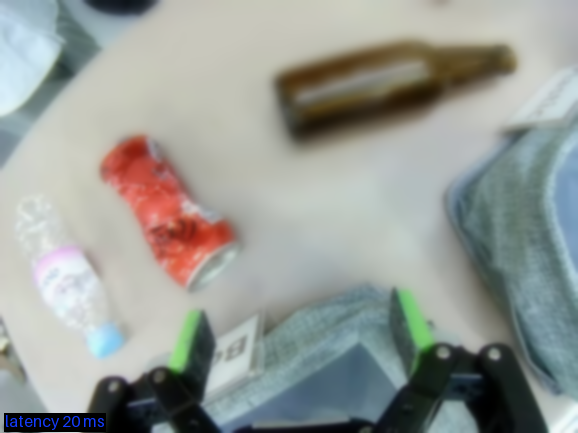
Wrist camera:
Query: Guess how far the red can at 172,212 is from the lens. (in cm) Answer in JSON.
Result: {"value_cm": 22.3}
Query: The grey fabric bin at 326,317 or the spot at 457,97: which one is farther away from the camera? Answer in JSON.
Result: {"value": "spot at 457,97"}
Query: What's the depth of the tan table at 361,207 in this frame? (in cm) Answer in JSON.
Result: {"value_cm": 24.0}
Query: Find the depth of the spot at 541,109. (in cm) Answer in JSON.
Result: {"value_cm": 18.7}
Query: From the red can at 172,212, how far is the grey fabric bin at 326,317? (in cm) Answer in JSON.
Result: {"value_cm": 12.7}
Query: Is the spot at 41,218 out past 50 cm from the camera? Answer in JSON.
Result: {"value": false}
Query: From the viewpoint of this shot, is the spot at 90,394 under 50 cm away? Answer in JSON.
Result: {"value": true}
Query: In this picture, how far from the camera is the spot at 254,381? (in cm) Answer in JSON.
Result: {"value_cm": 16.2}
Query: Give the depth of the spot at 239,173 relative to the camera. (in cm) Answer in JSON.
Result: {"value_cm": 25.7}
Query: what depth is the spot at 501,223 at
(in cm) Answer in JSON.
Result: {"value_cm": 16.4}
